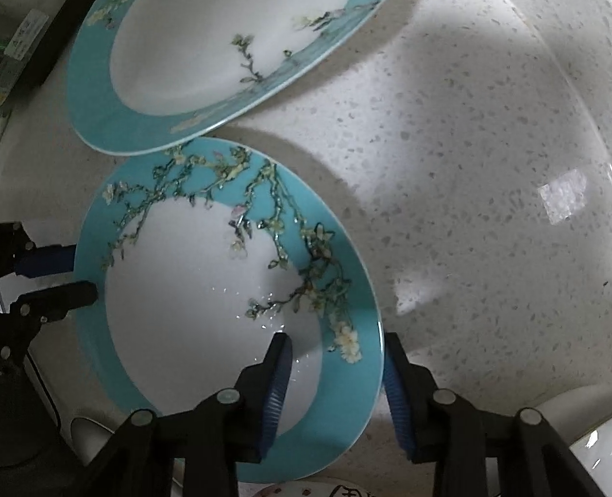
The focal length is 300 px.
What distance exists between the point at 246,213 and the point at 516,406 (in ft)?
0.60

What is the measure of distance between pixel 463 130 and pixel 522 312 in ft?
0.30

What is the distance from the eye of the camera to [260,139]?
136mm

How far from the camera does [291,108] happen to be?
13.0 cm

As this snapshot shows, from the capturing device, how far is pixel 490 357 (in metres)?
0.12

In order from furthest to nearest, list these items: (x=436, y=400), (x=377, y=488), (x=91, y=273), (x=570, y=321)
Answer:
(x=91, y=273), (x=377, y=488), (x=570, y=321), (x=436, y=400)

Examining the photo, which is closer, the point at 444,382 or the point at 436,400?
the point at 436,400

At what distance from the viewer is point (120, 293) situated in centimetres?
17.5

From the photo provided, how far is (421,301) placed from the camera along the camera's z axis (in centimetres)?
12.6

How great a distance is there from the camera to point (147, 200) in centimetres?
16.3

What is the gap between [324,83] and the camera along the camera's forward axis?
0.412 feet

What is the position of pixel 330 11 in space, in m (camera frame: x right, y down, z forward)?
(0.009, -0.126, 0.120)

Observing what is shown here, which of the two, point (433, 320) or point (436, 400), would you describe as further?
point (433, 320)

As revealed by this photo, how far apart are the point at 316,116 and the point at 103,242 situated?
16.4 centimetres

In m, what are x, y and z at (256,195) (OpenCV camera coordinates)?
(-0.025, -0.026, 0.143)

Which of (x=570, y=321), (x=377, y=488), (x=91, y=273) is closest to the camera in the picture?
(x=570, y=321)

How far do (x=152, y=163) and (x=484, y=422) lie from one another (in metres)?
0.20

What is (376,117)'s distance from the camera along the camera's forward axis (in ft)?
0.40

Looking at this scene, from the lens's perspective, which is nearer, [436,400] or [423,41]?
[436,400]

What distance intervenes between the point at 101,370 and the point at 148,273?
0.323 ft

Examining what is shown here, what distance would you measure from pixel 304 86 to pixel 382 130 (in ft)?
0.14

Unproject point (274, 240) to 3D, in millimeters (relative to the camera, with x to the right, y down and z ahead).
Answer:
(-15, -4, 145)

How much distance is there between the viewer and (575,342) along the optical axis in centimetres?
10.4
